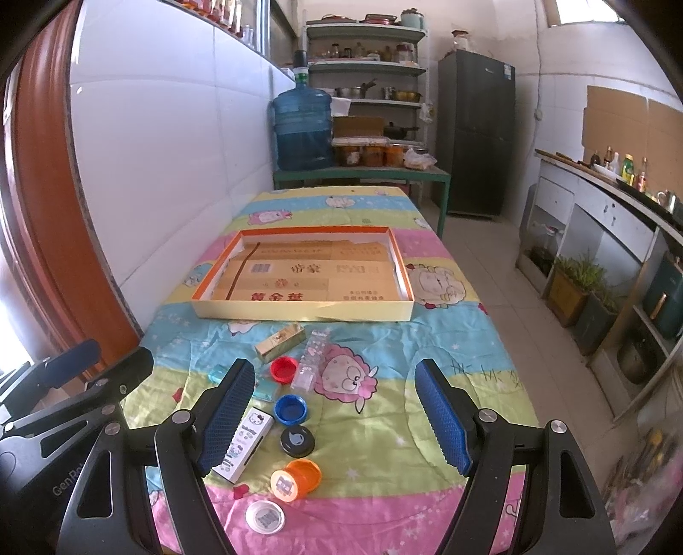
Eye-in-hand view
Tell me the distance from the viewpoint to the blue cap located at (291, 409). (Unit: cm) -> Somewhere near 23.9 centimeters.
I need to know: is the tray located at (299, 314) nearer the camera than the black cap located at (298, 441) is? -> nope
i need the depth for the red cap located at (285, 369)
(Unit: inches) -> The red cap located at (285, 369) sits about 10.8 inches away.
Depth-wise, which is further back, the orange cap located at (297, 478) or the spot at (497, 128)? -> The more distant is the spot at (497, 128).
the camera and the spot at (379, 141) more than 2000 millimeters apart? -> nope
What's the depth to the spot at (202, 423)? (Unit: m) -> About 0.069 meters from the camera.
